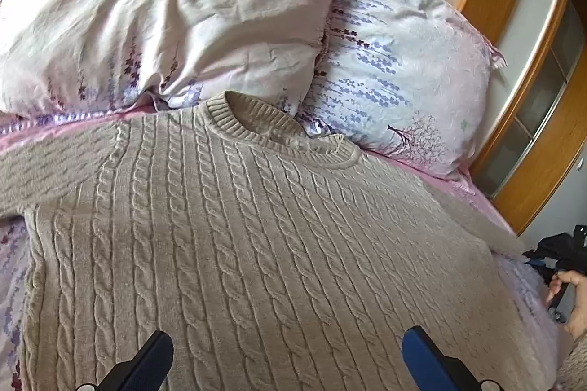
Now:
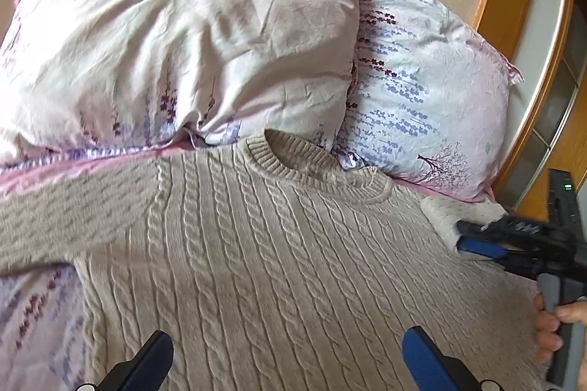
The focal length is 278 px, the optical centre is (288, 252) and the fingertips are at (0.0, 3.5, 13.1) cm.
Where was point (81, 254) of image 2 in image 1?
[30, 206]
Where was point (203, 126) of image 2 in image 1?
[165, 89]
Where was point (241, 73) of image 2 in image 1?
[205, 37]
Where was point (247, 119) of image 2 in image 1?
[209, 82]
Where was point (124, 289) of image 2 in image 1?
[64, 237]
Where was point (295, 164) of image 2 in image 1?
[256, 127]
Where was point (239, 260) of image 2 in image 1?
[182, 212]
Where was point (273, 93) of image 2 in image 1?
[236, 56]
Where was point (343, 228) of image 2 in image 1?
[298, 188]
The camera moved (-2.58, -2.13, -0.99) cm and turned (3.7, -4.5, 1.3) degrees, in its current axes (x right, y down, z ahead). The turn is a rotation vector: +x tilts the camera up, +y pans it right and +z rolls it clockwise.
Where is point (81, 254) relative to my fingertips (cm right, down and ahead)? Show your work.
Match in image 1: (30, 206)
Lens distortion: too large to triangulate
Depth ≈ 15.7 cm
Right of the camera ≈ -14.7 cm
Down from the camera ≈ 0.1 cm
Offset = (right, down, depth) − fingertips = (-14.7, 0.1, 15.7) − (0.0, 3.5, 13.1) = (-14.7, -3.4, 2.6) cm
If I closed now, would that point be between the fingertips? no
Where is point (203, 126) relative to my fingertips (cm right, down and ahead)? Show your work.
Match in image 1: (165, 89)
Lens distortion: too large to triangulate
Depth ≈ 29.6 cm
Right of the camera ≈ -10.1 cm
Down from the camera ≈ -15.0 cm
Offset = (right, down, depth) − fingertips = (-10.1, -15.0, 29.6) − (0.0, 3.5, 13.1) = (-10.1, -18.5, 16.5) cm
If I closed now, would that point be between the fingertips? no
